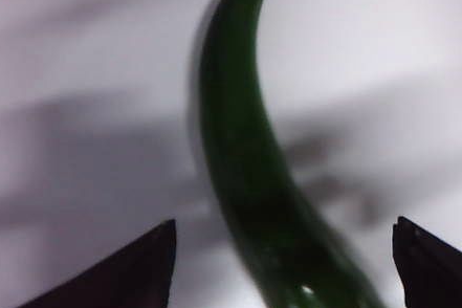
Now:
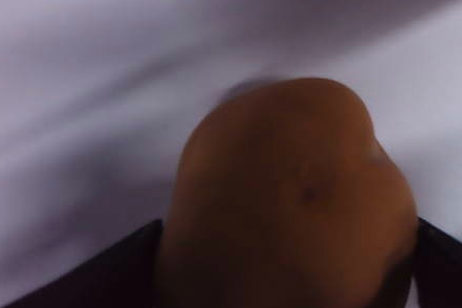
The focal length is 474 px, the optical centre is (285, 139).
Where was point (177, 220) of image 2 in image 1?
on the gripper
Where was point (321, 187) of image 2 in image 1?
out of view
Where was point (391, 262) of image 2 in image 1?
on the gripper
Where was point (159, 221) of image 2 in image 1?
on the gripper
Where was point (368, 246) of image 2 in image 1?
moved
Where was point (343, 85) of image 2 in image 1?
out of view
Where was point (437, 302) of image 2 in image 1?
on the gripper
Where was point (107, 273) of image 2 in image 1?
on the gripper
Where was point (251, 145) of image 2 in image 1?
out of view
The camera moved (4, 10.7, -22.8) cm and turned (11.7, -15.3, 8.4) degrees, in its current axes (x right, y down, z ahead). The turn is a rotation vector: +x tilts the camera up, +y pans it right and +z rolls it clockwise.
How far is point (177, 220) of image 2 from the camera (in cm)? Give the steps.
In image 1: it moves with the camera, so can't triangulate
Depth by eye ≈ 10.2 cm
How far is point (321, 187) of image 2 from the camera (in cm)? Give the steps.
In image 1: out of view, so can't triangulate
Depth by eye ≈ 9.7 cm
